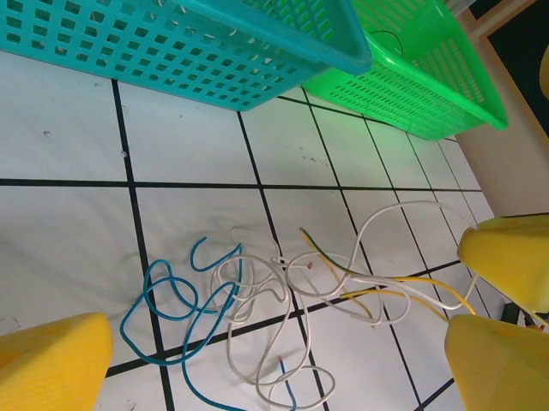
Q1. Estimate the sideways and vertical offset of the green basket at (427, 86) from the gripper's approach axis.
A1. 0.148 m to the right / 0.032 m up

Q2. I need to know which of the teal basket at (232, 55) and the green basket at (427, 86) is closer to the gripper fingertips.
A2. teal basket

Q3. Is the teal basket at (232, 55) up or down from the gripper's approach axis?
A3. up

